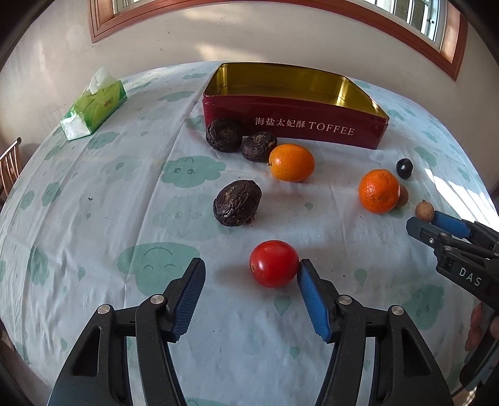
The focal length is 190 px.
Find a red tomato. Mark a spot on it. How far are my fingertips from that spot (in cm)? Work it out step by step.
Where the fingertips would meet: at (250, 261), depth ≈ 13.1 cm
Red tomato: at (274, 261), depth ≈ 10.7 cm
Ahead = object depth - fingertip depth = 10.7 - 13.1 = -2.4 cm
Right of the fingertips ≈ 1.4 cm
Down from the fingertips ≈ -0.6 cm
Total distance = sqrt(ahead^2 + right^2 + down^2) = sqrt((-2.4)^2 + 1.4^2 + (-0.6)^2) = 2.8 cm
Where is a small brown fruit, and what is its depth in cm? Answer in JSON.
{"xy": [404, 195], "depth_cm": 14.9}
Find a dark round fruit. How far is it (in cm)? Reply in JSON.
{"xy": [224, 134], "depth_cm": 18.1}
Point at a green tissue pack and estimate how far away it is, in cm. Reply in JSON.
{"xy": [104, 95], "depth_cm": 23.7}
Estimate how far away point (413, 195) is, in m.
0.173
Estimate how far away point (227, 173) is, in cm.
17.9
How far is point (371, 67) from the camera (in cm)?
44.1
